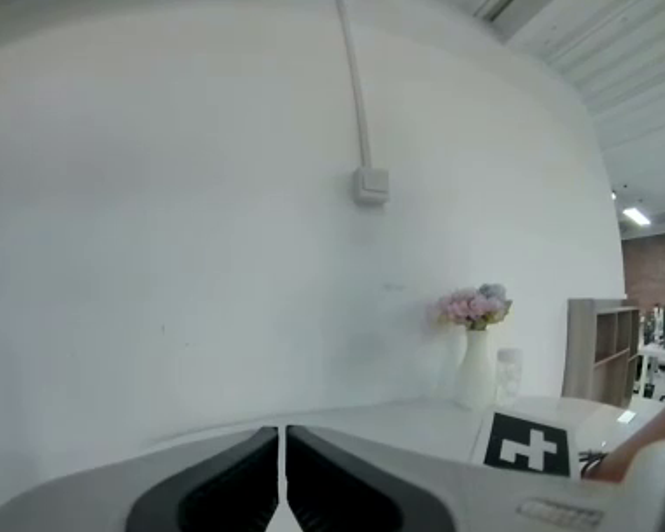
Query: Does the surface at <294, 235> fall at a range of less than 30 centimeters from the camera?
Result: No
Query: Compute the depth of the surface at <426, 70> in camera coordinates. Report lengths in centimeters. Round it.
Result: Approx. 91 centimeters
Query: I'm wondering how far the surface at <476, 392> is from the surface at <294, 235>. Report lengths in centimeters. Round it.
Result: Approx. 62 centimeters
